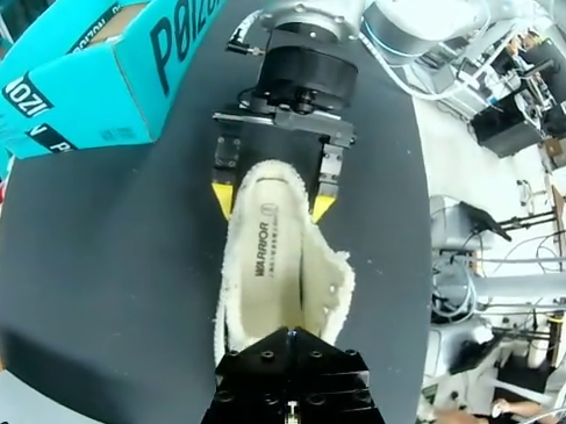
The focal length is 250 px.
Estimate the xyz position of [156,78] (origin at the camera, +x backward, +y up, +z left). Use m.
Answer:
(-0.208, 0.147, 0.134)

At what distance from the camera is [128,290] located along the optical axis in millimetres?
214

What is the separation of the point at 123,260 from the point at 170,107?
197 millimetres

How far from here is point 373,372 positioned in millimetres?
238

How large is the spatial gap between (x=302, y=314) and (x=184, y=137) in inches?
9.38

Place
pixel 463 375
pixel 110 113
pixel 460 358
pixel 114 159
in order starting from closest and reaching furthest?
pixel 110 113
pixel 114 159
pixel 460 358
pixel 463 375

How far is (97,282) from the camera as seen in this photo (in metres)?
0.208

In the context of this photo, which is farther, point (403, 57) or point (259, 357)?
point (403, 57)

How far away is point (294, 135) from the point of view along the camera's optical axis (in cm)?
29.7

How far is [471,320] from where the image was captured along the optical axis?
79.3 centimetres

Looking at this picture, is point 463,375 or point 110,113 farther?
point 463,375

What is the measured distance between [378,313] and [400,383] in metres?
0.116

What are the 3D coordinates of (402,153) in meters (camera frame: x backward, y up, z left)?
(-0.328, 0.091, -0.175)

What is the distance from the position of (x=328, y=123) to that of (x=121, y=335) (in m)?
0.300

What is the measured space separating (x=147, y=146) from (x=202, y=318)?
20.9 cm

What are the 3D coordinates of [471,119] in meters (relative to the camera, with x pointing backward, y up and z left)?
(-1.538, 0.873, -1.577)

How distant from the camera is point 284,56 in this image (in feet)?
0.457

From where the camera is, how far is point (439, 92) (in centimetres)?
141.1

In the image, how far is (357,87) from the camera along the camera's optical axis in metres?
0.346

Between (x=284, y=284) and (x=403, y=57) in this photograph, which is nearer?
(x=284, y=284)

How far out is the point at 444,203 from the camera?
0.865 m

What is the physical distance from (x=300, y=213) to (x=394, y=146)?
0.666 feet

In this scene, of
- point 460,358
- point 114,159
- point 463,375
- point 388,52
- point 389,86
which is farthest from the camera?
point 463,375
